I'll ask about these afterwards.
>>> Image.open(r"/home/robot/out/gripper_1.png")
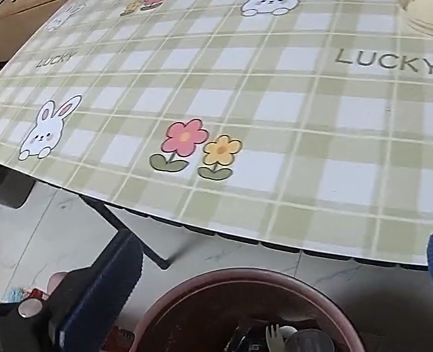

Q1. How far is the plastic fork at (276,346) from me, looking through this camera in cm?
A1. 44.2

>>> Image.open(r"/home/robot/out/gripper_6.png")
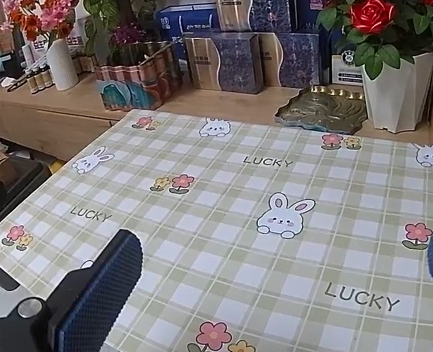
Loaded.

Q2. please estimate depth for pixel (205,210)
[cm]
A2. 59.0

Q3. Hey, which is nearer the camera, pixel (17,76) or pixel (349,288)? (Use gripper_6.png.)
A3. pixel (349,288)

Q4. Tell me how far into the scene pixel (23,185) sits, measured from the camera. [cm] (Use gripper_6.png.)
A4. 116.8

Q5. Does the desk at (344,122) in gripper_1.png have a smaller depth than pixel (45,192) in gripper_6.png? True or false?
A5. True.

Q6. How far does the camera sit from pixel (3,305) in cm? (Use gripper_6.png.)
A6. 108.0

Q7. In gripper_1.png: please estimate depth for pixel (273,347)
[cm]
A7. 44.1

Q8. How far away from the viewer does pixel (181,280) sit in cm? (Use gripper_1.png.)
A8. 78.1

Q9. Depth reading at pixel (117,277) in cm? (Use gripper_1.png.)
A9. 9.9

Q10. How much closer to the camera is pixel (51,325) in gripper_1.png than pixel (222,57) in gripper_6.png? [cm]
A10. 89.3

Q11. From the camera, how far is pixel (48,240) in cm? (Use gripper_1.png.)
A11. 99.2

